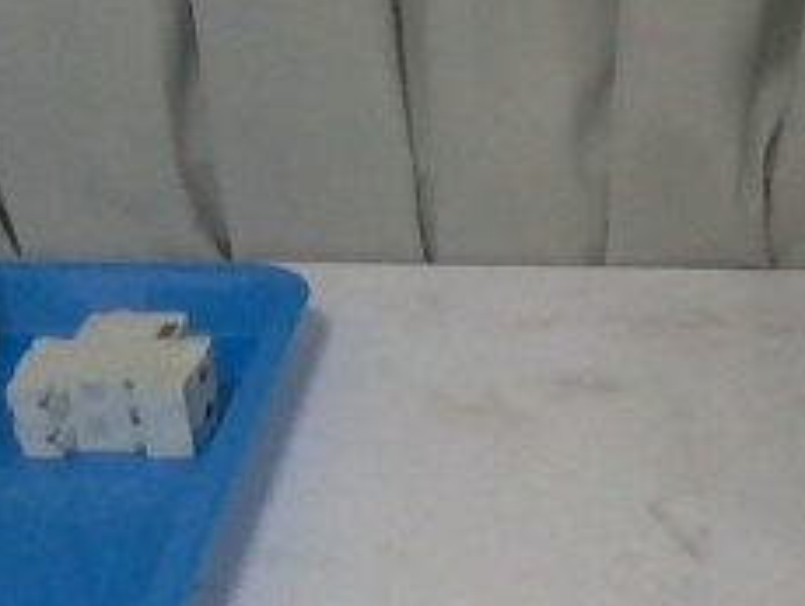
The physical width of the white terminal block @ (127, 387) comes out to 0.084 m.
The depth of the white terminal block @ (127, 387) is 0.572 m.
